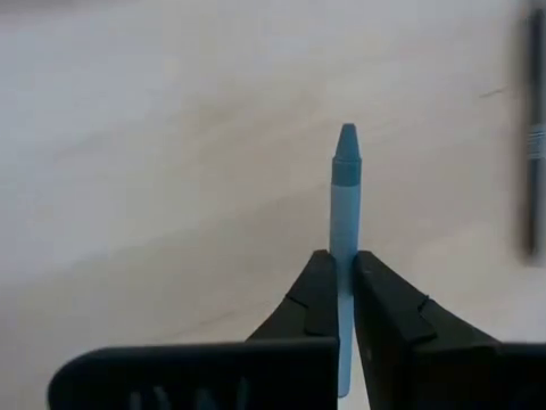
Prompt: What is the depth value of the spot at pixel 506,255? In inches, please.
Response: Approximately 7.9 inches.

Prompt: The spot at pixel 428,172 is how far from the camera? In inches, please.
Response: Approximately 7.2 inches.

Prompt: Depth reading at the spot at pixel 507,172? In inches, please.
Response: Approximately 7.5 inches.

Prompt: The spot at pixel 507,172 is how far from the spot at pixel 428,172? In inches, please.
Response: Approximately 1.9 inches.

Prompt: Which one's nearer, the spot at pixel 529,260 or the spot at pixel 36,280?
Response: The spot at pixel 36,280.

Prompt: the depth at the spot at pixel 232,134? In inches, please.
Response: Approximately 6.6 inches.

